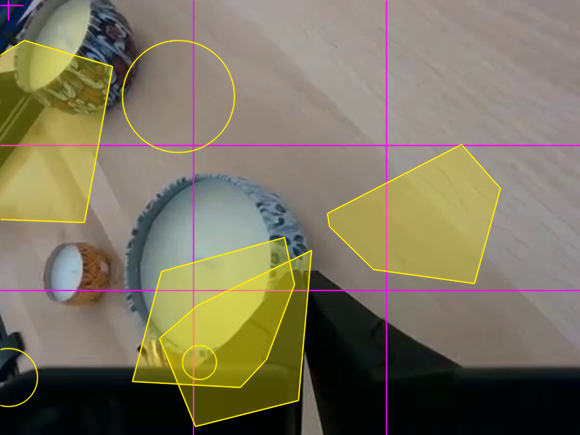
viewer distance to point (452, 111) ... 0.14 meters
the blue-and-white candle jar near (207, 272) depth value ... 0.13 meters
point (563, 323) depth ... 0.11 meters
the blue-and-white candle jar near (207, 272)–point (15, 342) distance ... 0.42 meters
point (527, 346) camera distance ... 0.11 meters
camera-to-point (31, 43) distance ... 0.20 meters
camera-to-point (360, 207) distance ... 0.14 meters
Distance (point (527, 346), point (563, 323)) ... 0.01 meters
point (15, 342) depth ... 0.41 meters
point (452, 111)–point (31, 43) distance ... 0.21 meters
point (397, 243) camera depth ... 0.13 meters
